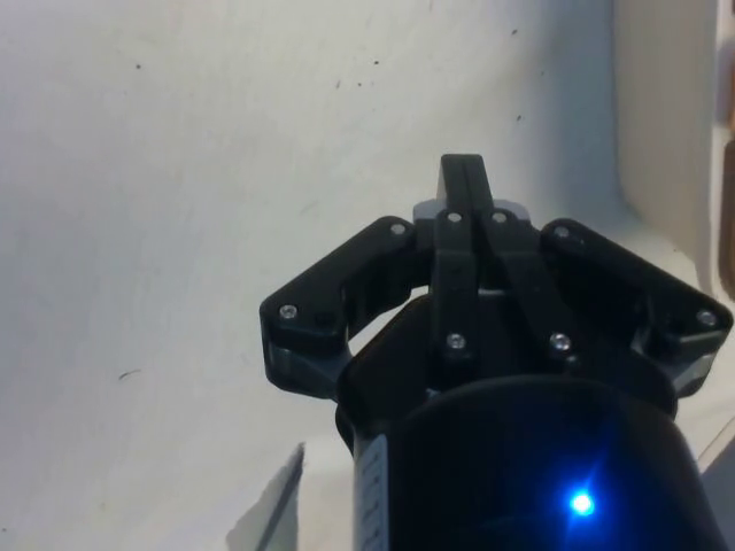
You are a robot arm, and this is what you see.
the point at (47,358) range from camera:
490 millimetres
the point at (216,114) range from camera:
435 millimetres
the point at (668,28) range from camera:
385 millimetres
